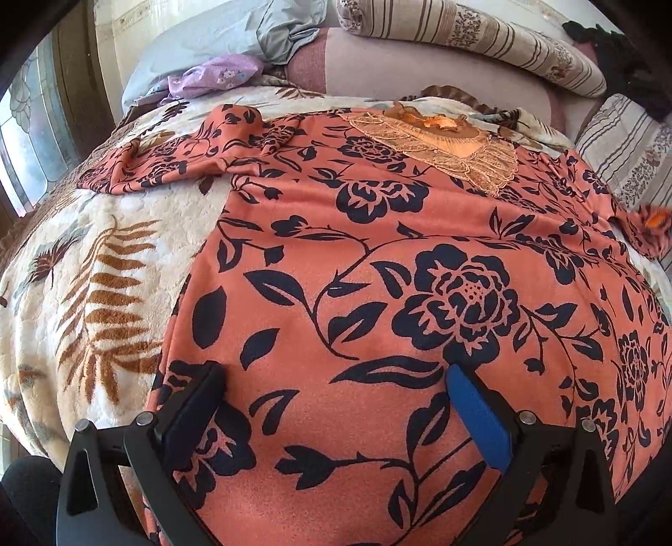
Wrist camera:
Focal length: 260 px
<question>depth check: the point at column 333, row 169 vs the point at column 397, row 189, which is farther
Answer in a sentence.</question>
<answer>Between the point at column 397, row 189 and the point at column 333, row 169, the one that lies farther from the camera is the point at column 333, row 169.</answer>
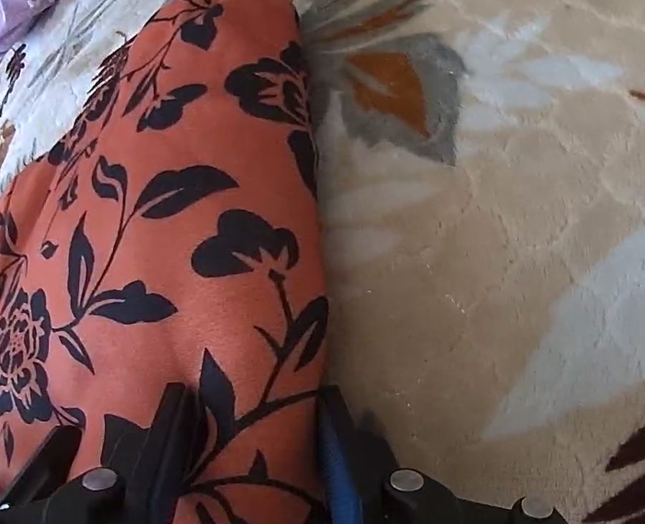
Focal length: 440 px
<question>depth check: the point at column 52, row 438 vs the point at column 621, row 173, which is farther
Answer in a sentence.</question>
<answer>Between the point at column 621, row 173 and the point at column 52, row 438, the one that lies farther from the camera is the point at column 52, row 438.</answer>
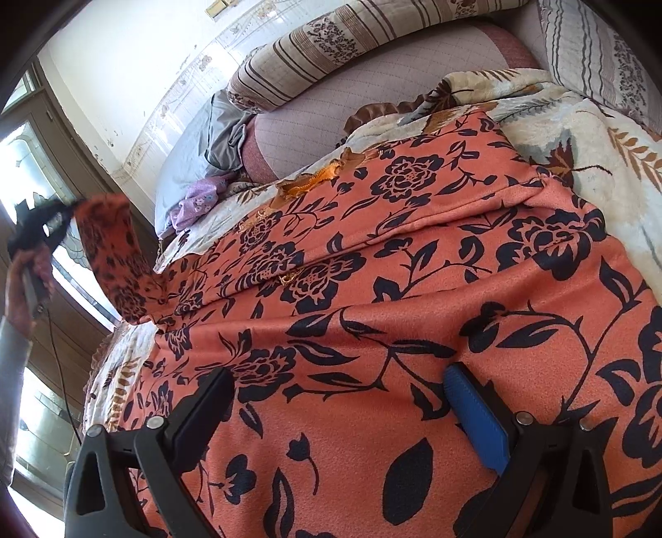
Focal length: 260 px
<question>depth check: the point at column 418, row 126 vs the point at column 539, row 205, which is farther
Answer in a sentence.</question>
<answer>Between the point at column 539, row 205 and the point at column 418, row 126, the one that lies farther from the camera is the point at column 418, row 126.</answer>
